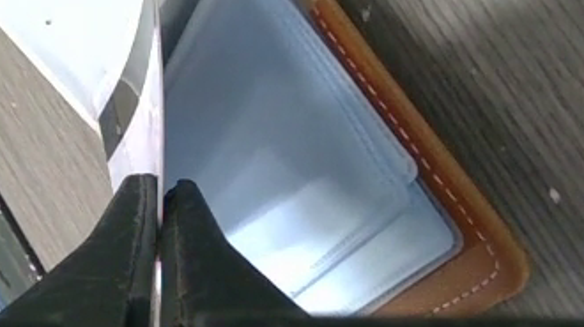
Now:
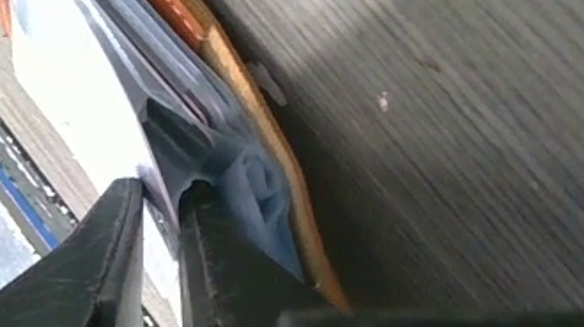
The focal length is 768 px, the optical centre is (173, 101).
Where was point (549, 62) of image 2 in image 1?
out of view
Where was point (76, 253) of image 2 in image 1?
on the gripper
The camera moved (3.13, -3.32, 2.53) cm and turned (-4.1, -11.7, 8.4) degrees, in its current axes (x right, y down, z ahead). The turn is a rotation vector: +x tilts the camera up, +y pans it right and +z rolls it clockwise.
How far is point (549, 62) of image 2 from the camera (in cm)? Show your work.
Same point in image 1: out of view, so can't triangulate
Estimated depth ≈ 7.8 cm
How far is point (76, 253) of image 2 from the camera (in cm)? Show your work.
Same point in image 1: it moves with the camera, so can't triangulate
Estimated depth ≈ 10.1 cm
